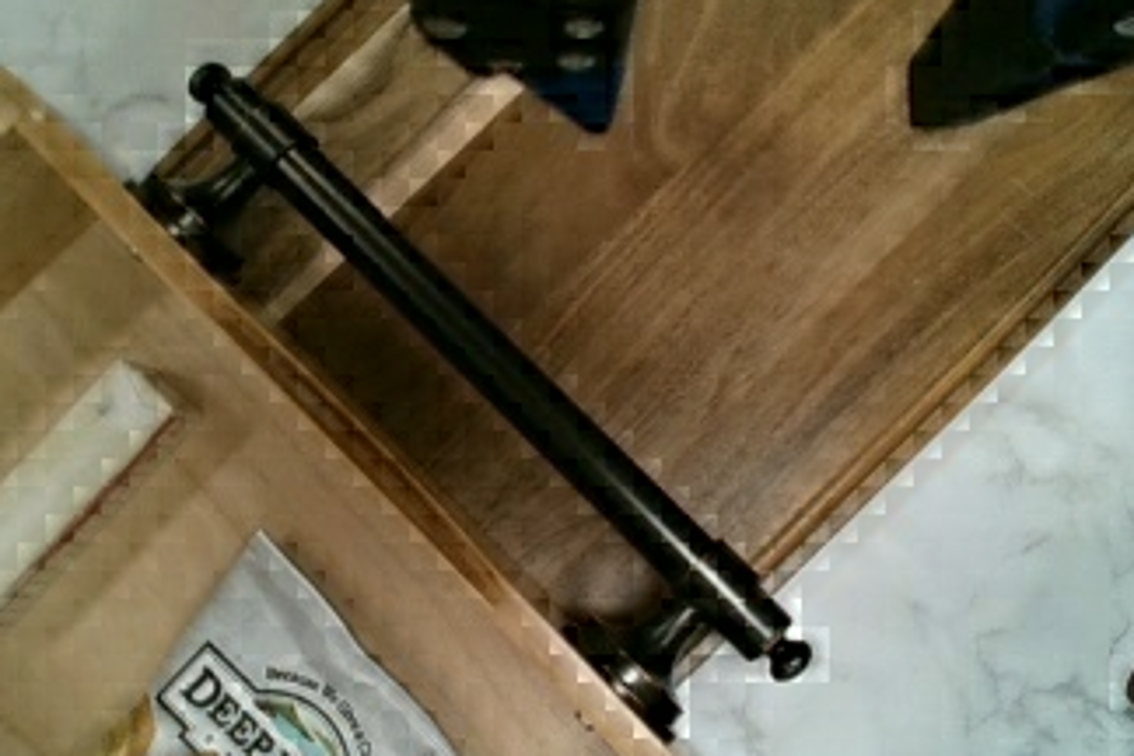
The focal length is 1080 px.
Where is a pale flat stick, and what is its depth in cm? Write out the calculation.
Position in the image: (40, 498)
Edge pixels: (12, 473), (71, 528)
Size in the image = sqrt((71 - 12)^2 + (528 - 473)^2) = 81 px
Physical size: about 2.9 cm
Distance from the camera = focal length * physical size / size in the image = 1080 * 2.9 / 81 = 38.7 cm
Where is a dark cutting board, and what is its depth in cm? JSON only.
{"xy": [845, 281], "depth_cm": 44.5}
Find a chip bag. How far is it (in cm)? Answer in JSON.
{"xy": [302, 726], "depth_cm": 38.6}
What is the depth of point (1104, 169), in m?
0.444
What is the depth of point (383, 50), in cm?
46.6
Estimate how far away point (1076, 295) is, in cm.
44.9
